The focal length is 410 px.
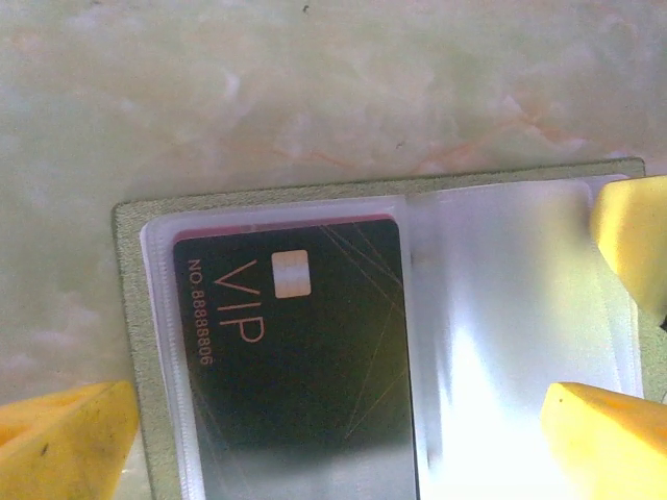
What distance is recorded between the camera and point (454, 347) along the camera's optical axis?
11.9cm

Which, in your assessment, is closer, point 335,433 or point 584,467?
point 584,467

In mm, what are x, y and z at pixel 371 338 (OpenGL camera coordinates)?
(10, -24, -111)

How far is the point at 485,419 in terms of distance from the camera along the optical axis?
0.122 metres

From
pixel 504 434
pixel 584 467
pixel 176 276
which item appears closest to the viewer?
pixel 584 467

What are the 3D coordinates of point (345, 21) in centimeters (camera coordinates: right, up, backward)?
(0.3, 6.2, -11.0)

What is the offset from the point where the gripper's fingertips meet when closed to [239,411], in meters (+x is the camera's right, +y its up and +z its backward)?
(-0.026, -0.013, -0.011)

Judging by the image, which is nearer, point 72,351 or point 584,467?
point 584,467

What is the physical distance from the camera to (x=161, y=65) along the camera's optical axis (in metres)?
0.102

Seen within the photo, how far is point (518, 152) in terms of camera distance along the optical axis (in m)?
0.124

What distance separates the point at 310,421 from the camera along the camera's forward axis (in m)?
0.109

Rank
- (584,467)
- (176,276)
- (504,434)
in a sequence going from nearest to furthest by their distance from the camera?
1. (584,467)
2. (176,276)
3. (504,434)

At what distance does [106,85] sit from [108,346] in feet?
0.213

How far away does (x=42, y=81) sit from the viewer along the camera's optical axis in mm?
97

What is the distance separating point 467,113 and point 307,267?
6.5cm

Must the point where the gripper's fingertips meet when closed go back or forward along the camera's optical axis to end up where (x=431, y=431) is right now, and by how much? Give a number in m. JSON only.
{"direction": "forward", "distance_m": 0.023}

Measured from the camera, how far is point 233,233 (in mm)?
102

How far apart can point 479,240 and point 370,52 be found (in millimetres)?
61

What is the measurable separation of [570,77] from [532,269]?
2.39 inches

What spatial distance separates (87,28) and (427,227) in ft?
0.326

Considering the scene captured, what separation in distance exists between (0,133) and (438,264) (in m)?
0.114

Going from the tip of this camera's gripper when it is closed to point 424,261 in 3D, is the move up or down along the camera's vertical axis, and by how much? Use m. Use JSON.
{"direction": "up", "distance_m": 0.026}

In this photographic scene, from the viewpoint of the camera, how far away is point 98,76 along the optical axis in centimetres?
9.9

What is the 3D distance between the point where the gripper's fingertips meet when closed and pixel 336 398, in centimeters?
1.8

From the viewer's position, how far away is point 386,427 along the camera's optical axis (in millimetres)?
114

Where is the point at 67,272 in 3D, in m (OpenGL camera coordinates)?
(-0.066, -0.006, -0.101)

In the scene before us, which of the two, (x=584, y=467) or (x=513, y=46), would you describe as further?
(x=513, y=46)
